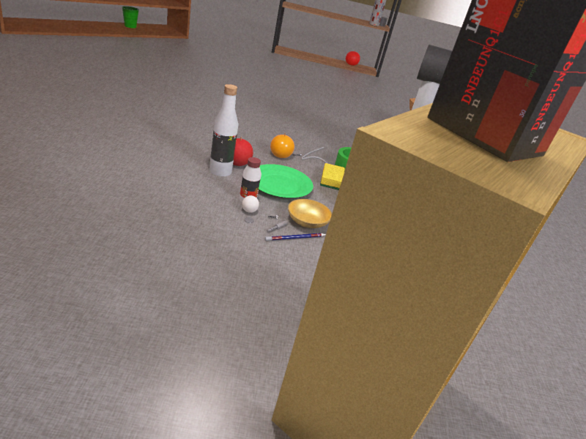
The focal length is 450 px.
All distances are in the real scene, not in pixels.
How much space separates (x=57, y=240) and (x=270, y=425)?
53.5cm

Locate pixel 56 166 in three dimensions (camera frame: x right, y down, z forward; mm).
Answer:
(-561, -126, 1070)

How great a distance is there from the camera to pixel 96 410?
23.64 inches

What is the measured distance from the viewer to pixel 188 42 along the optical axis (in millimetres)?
2220

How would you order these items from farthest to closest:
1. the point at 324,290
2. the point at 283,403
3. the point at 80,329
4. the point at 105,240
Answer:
the point at 105,240 > the point at 80,329 > the point at 283,403 > the point at 324,290

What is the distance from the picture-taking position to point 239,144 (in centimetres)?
121.1

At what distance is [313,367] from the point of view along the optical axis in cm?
54.5

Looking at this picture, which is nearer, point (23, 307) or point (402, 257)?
point (402, 257)

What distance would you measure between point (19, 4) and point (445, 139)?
2497mm

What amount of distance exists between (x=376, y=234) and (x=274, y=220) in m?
0.65

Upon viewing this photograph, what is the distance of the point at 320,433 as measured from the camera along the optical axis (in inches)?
22.76

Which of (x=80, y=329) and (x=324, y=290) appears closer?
(x=324, y=290)

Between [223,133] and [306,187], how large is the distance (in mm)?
257

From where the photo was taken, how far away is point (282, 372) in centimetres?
71.1

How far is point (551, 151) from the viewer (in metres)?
0.46

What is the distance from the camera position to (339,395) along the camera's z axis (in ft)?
1.74

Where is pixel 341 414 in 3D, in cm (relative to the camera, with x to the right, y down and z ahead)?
(5.8, 23.3, 54.0)

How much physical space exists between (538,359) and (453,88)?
645 mm

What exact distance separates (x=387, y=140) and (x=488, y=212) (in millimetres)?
103

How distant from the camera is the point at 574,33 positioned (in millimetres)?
346

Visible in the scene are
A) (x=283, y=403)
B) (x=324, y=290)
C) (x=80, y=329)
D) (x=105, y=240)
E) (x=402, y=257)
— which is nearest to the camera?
(x=402, y=257)

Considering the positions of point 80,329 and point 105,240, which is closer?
point 80,329

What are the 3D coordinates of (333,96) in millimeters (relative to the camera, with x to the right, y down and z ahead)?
(177, -537, 1966)
